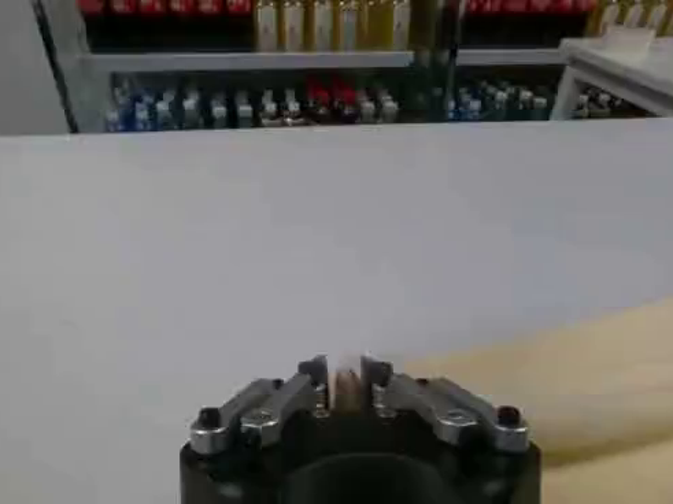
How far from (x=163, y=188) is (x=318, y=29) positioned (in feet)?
3.097

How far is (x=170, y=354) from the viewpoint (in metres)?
0.260

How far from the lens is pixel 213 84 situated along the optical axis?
138.9cm

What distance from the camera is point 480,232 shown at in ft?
1.268

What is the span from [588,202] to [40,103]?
1.902m

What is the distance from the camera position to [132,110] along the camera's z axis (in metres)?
1.249

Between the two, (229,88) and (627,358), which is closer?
(627,358)

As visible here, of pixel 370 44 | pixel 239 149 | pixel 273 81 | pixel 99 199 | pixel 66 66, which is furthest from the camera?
pixel 273 81

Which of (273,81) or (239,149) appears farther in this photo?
(273,81)

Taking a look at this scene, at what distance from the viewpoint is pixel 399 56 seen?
124.7 centimetres

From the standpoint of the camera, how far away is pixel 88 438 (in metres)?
0.213

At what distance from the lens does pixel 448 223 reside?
0.394 meters

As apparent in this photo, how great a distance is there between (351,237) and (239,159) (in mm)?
183

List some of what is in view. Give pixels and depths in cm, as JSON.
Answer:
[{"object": "shirt", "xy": [618, 370], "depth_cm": 26.4}]

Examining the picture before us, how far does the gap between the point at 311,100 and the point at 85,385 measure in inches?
47.64

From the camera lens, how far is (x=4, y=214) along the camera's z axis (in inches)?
14.69

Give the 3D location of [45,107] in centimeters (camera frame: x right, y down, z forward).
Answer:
(-110.7, -55.1, 167.3)

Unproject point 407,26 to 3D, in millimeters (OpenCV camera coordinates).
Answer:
(192, -610, 1236)
